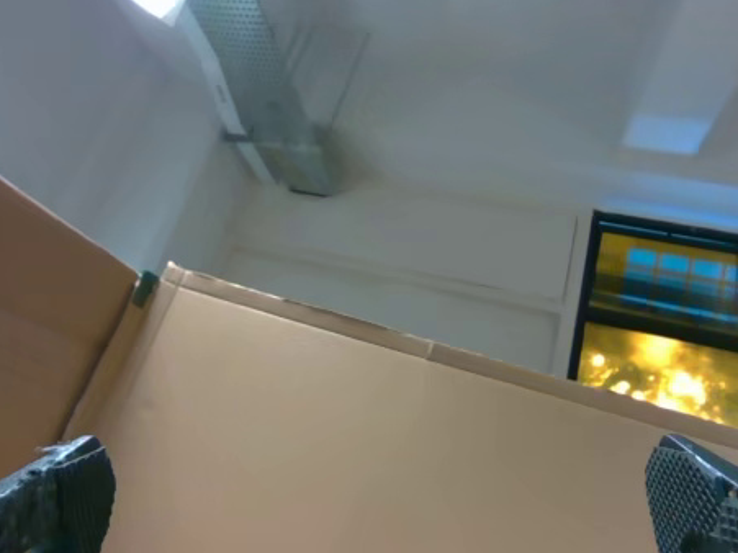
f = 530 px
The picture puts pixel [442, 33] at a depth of 223 cm.
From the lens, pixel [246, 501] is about 84 cm away.
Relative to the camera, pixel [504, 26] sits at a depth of 210 cm.
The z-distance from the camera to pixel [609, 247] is 262 cm.
